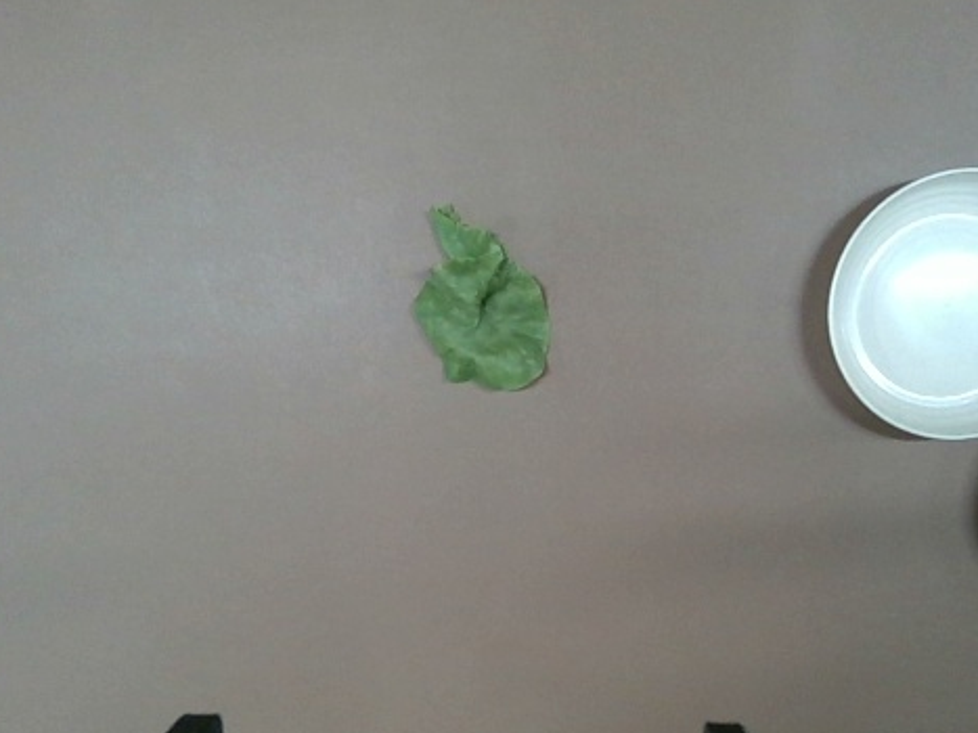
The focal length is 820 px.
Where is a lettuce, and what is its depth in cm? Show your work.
Position in the image: (484, 311)
Endpoints: (472, 382), (498, 238)
Apparent span = sqrt((498 - 472)**2 + (382 - 238)**2) = 146 px
True span ~ 11.1 cm
Distance = focal length * true span / apparent span = 820 * 11.1 / 146 = 62.3 cm
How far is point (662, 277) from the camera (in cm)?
62.1
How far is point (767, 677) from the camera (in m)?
0.67
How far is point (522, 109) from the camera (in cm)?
60.4
